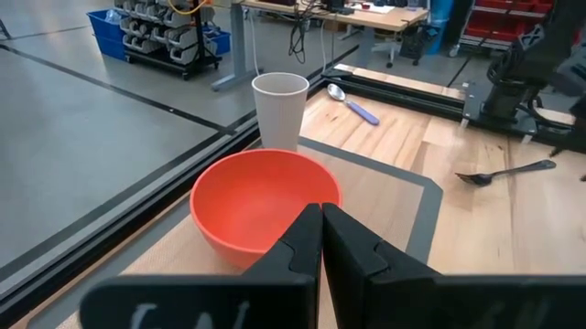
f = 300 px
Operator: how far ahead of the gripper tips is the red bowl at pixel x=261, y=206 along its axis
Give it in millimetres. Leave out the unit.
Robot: 221
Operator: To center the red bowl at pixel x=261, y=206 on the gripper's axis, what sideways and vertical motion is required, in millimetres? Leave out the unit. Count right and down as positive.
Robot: (-52, 109)
